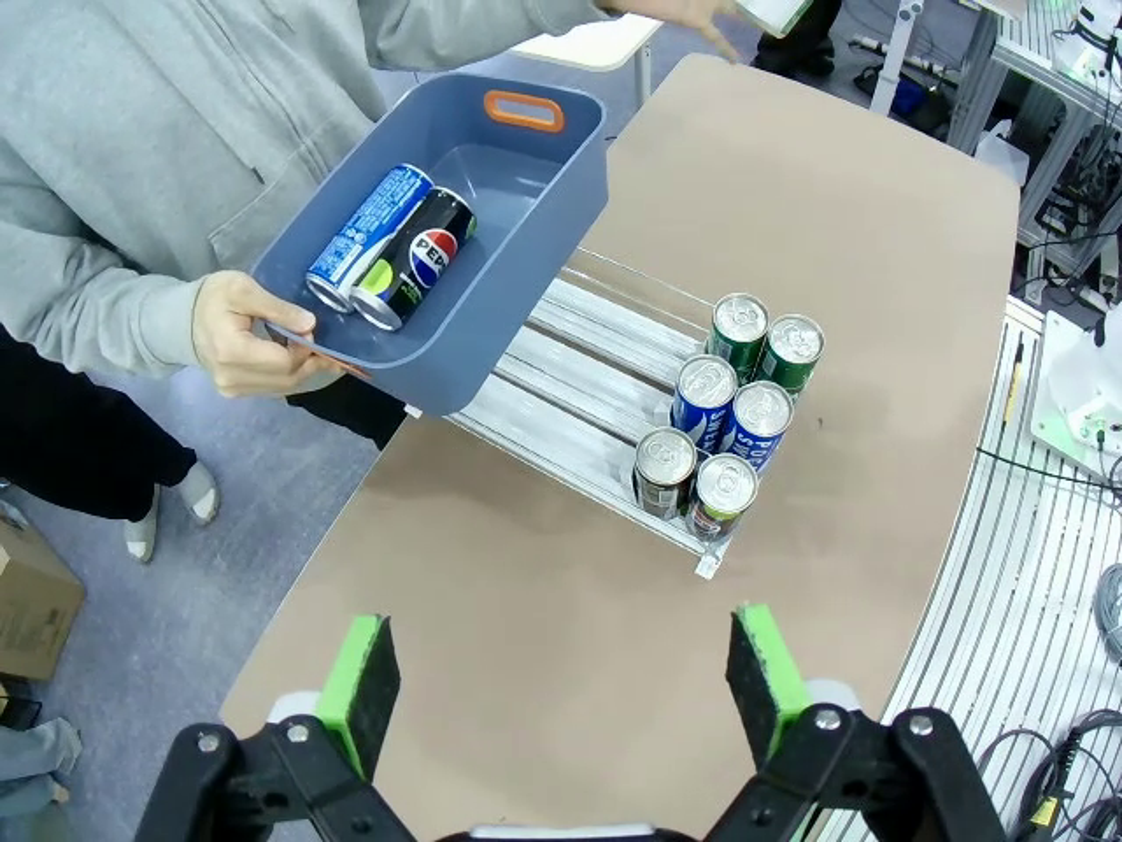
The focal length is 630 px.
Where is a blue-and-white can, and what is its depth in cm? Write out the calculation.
Pixel: (707, 378)
Edges: (675, 392), (730, 410)
Size in pixels = √((730 - 675)² + (410 - 392)²) = 58 px
Real size ≈ 5.0 cm
Depth = focal length · real size / size in pixels = 630 · 5.0 / 58 = 54.3 cm
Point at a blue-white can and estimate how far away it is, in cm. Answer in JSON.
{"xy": [379, 218], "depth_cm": 48.2}
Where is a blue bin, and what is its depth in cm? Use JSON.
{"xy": [516, 148], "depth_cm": 55.7}
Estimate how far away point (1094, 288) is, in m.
1.56
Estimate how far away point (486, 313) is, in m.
0.44
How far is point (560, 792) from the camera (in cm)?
52.9
